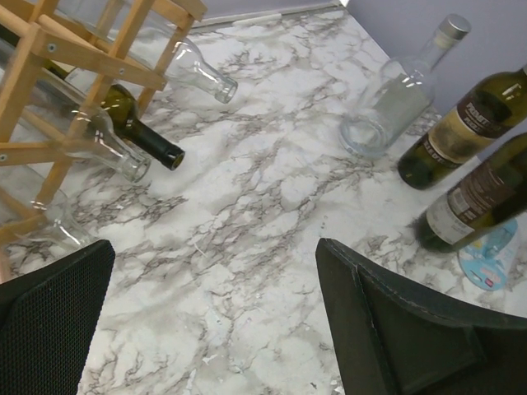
Query: To drop the silver cap located at (454, 26) out of the shot soonest, which way should the camera pan, right or left?
Result: left
Query: If the right half of the photo were blacked out, could you still see the silver cap located at (454, 26)?
Result: no
Query: If this photo were rotated a quarter turn anticlockwise, which part would the wine rack located at (57, 40) end up in, bottom or top?
Result: bottom
